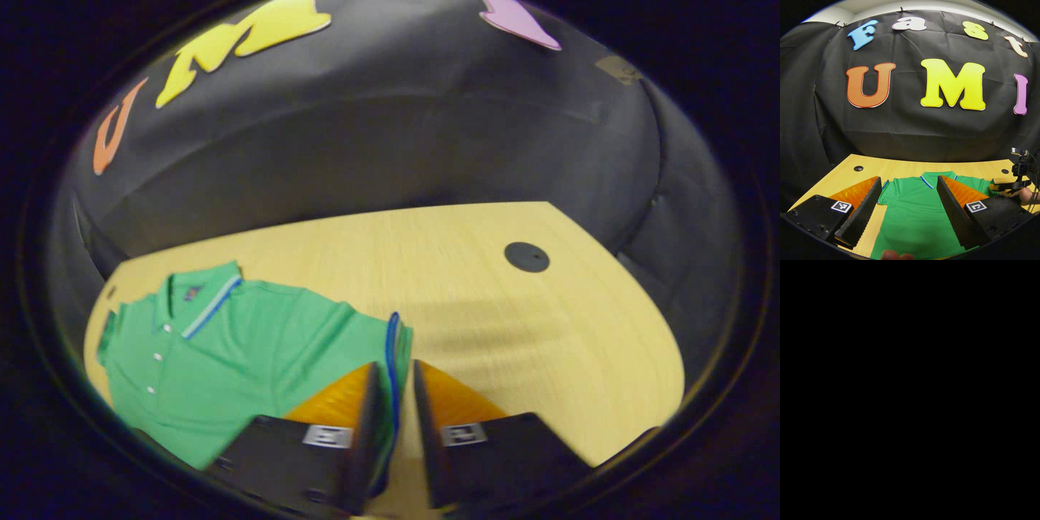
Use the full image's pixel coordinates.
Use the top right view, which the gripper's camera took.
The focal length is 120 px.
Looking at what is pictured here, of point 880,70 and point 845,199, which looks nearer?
point 845,199

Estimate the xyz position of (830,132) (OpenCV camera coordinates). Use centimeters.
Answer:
(-52.8, 1.5, 63.4)

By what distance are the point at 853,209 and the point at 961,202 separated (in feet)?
0.31

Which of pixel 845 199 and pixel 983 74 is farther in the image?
pixel 983 74

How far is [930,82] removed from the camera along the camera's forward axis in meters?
0.53

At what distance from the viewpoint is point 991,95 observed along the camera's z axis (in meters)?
0.47

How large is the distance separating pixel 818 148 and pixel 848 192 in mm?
746

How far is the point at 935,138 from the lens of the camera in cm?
58.8

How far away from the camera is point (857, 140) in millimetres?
646

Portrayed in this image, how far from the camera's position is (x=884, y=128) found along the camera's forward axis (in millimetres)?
611

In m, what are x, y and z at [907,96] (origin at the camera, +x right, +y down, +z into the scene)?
(-0.012, -0.192, 0.561)

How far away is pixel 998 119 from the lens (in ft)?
1.63

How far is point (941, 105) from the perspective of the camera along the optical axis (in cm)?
54.9

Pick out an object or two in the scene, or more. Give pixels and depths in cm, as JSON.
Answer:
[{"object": "collar", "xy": [934, 177], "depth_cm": 47.8}]

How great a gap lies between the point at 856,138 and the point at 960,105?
0.62 meters

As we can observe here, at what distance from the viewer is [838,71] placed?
0.54 m

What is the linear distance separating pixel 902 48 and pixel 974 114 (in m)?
0.57

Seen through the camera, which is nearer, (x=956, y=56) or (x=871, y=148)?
(x=956, y=56)
